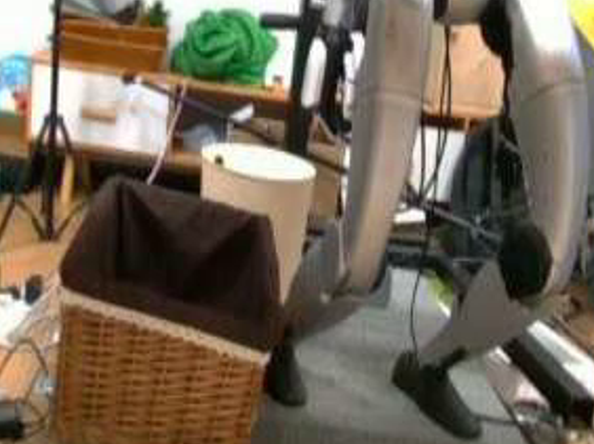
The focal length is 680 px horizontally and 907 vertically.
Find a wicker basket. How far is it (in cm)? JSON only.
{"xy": [159, 396], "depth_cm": 98.2}
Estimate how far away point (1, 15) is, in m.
2.54
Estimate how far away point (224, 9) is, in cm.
236.6
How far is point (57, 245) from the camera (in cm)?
206.4
